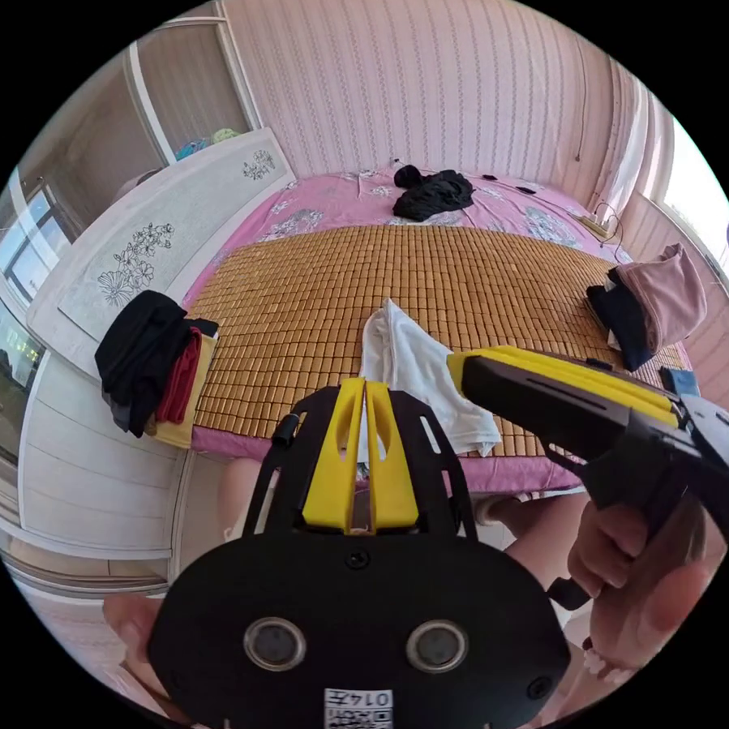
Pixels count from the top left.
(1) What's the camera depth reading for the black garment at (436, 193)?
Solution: 0.777m
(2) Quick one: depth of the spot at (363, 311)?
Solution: 0.541m
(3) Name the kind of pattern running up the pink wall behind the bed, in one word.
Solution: Stripes
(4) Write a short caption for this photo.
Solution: Folding clothes on a bed with handheld grippers
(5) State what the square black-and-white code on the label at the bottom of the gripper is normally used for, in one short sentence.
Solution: It is scanned with a camera or reader to get the information stored in it.
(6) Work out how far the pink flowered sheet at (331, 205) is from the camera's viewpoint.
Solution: 0.969m
